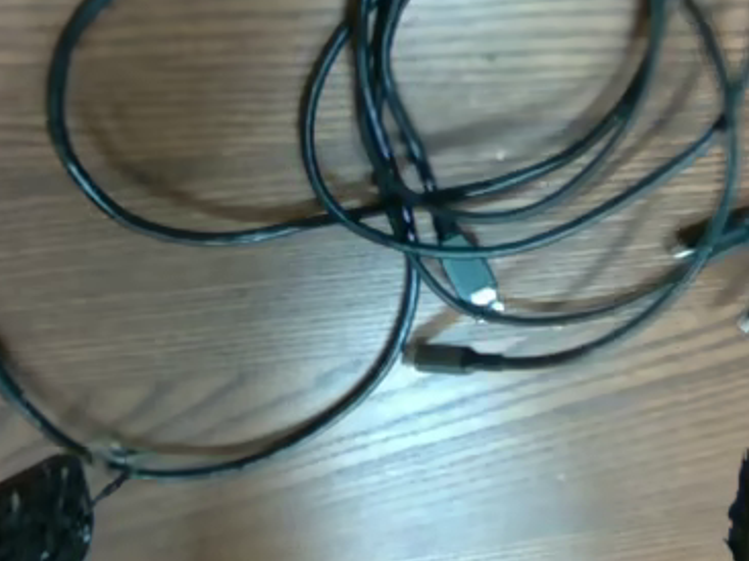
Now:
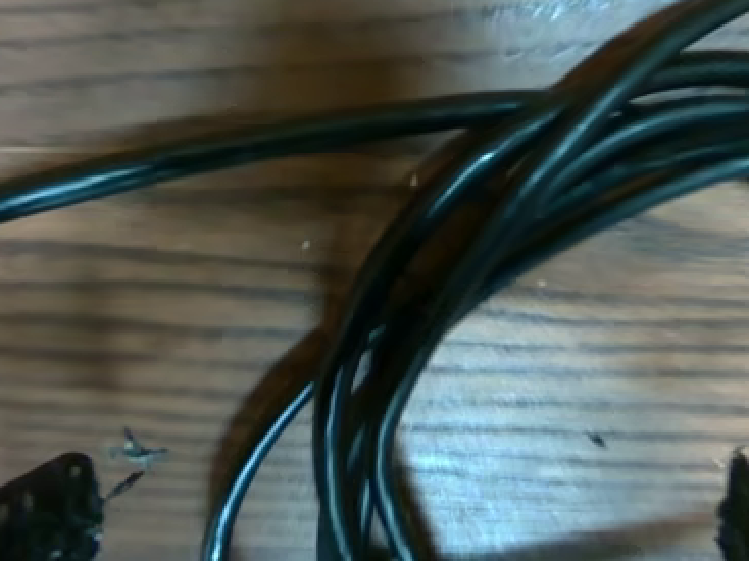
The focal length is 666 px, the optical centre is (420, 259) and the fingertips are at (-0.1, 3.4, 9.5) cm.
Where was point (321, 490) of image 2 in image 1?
[359, 91]
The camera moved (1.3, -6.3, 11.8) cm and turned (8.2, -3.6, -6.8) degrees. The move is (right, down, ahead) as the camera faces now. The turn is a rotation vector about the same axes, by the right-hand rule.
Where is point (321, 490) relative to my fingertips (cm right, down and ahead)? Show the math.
Same point in image 1: (359, 91)
Lens distortion: small
Corrected for the turn = (359, 91) rotated by (-8.2, 3.6, 6.8) degrees = (416, 186)
Parallax in y = 186 - 490 = -304 px
Pixels from centre = 186 - 259 = -73 px
Depth = (focal length · move down - pixels from centre · move ahead) / parallax = (666 · (-6.3) - (-73) · 11.8) / (-304) = (-4195.8 - (-861.4)) / (-304) = -3334.4 / (-304) = 11.0 cm
Right of the camera = (x - centre x) · depth / focal length = (321 - 420) · 11.0 / 666 = -1.6 cm
Down from the camera = (y - centre y) · depth / focal length = (490 - 259) · 11.0 / 666 = 3.8 cm
Offset = (right, down, depth) - fingertips = (-1.6, 3.8, 11.0) - (-0.1, 3.4, 9.5) = (-1.5, 0.4, 1.5) cm
Between the fingers? maybe
